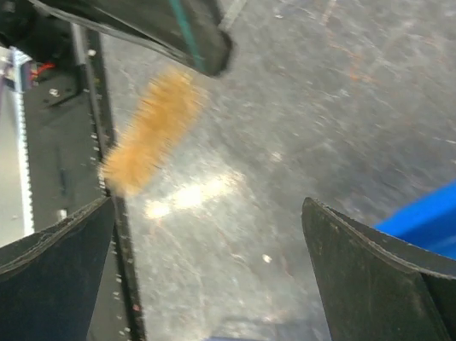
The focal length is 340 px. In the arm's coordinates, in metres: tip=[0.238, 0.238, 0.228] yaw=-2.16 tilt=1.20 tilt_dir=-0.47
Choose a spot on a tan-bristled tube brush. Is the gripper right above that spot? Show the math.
Tan-bristled tube brush: at (171, 105)
Going straight down, the gripper lands at: (273, 243)
Gap right in the picture: about -0.011 m
Gap up in the picture: about 0.043 m
Picture right, in the arm's axes = (cos(yaw), sin(yaw)) = (cos(-2.16), sin(-2.16)) = (-0.556, -0.831)
Picture up, in the arm's axes = (-sin(yaw), cos(yaw)) = (0.831, -0.556)
Move = gap right * picture right + gap up * picture up = -0.011 * (-0.556, -0.831) + 0.043 * (0.831, -0.556) = (0.042, -0.015) m
Goal = tip + move = (0.238, 0.238) + (0.042, -0.015) = (0.280, 0.223) m
Distance to move = sqrt(0.042^2 + (-0.015)^2) = 0.045 m
Lined up (within 0.02 m)? 0.045 >= 0.02, so no
